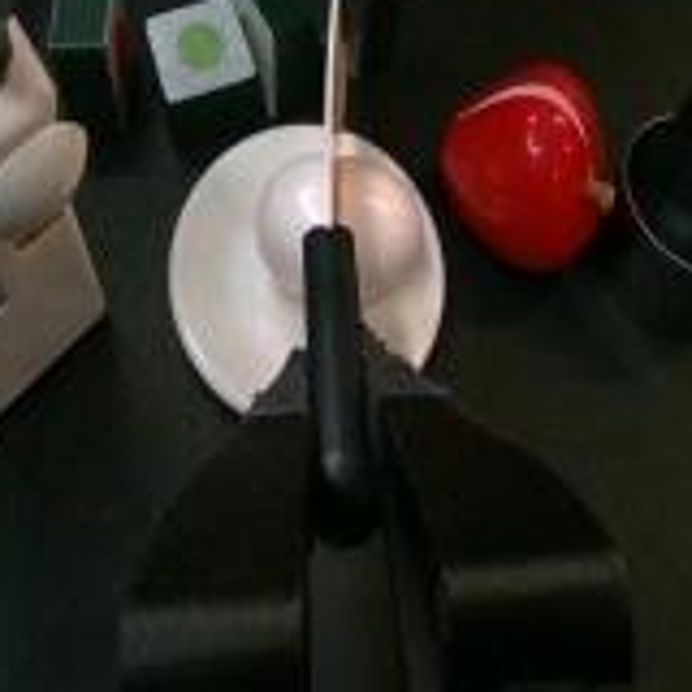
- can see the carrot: No.
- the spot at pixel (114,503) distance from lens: 23.2 centimeters.
